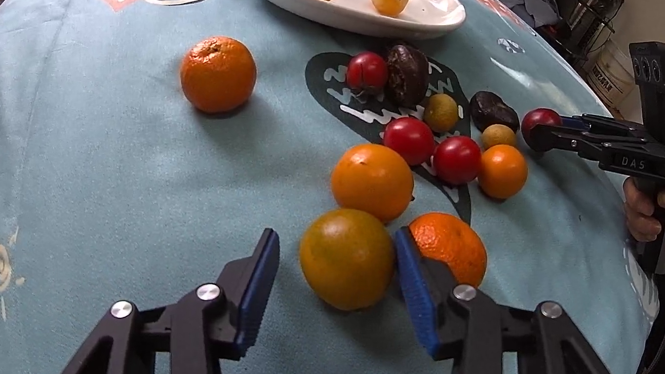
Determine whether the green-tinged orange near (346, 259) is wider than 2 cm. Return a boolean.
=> true
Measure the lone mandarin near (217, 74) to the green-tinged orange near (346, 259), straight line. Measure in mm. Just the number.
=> 112
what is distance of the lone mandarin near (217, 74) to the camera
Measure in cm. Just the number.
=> 14.7
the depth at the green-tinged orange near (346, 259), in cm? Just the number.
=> 10.2
